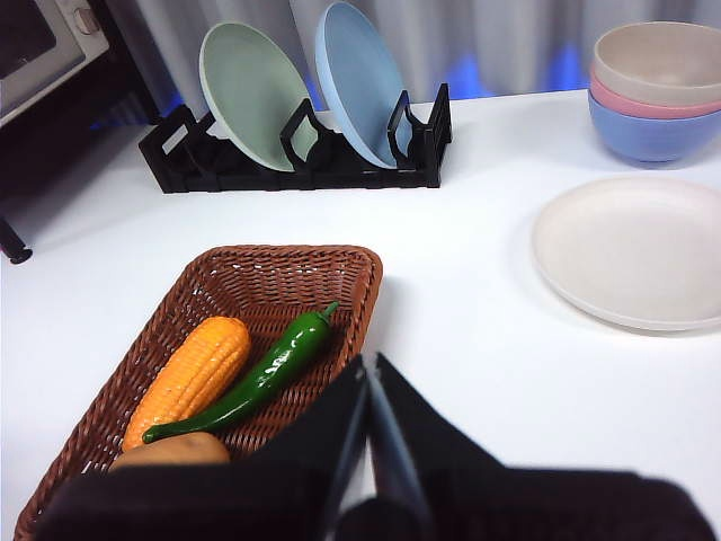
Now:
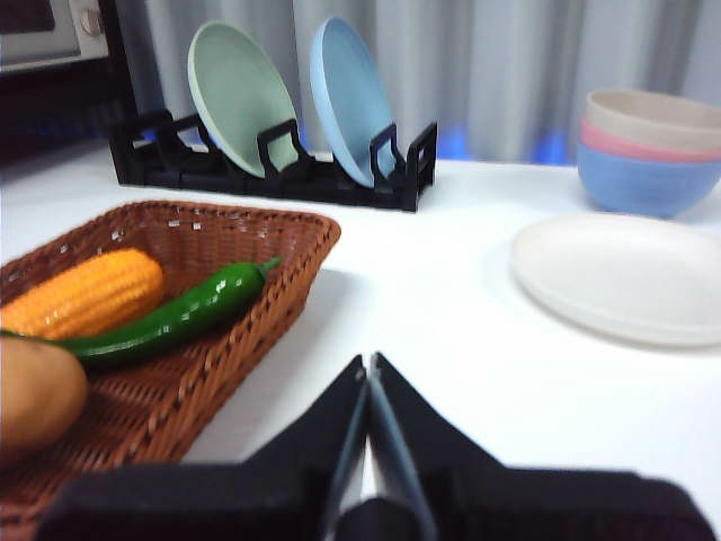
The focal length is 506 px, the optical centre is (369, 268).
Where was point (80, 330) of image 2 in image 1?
[204, 400]
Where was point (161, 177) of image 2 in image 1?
[200, 182]
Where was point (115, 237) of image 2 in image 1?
[196, 292]
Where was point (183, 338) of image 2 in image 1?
[279, 387]
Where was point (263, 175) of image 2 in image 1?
[291, 170]
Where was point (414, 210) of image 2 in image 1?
[437, 185]
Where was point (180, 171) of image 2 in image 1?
[216, 175]
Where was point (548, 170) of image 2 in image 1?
[563, 99]
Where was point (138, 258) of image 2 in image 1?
[227, 326]
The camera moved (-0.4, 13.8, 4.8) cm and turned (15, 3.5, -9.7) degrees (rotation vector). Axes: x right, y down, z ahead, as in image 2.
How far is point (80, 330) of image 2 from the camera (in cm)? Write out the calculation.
In image 1: (204, 400)
Lens distortion: small
Without the rotation = (204, 400) rotated by (-15, -3.5, 9.7) degrees = (115, 522)
Parallax in y = 522 − 330 = 192 px
Pixels from centre = 522 − 268 = 254 px
Depth = (focal length × move down − pixels from centre × move ahead) ÷ parallax = (506 × 13.8 − 254 × 4.8) ÷ 192 = (6982.8 − 1219.2) ÷ 192 = 5763.6 ÷ 192 = 30.0 cm
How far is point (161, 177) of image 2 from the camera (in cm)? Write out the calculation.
In image 1: (200, 182)
Lens distortion: small
Without the rotation = (200, 182) rotated by (-15, -3.5, 9.7) degrees = (174, 284)
Parallax in y = 284 − 177 = 107 px
Pixels from centre = 284 − 268 = 16 px
Depth = (focal length × move down − pixels from centre × move ahead) ÷ parallax = (506 × 13.8 − 16 × 4.8) ÷ 107 = (6982.8 − 76.8) ÷ 107 = 6906 ÷ 107 = 64.5 cm
